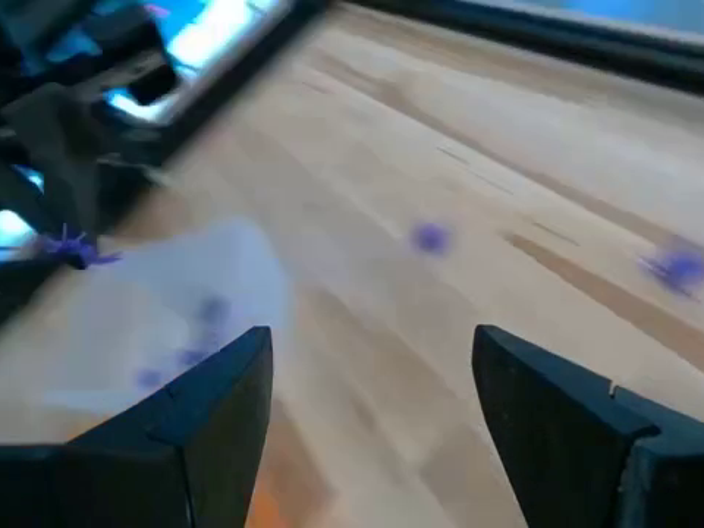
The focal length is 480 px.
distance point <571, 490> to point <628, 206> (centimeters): 25
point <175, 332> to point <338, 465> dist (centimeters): 20
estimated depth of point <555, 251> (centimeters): 29
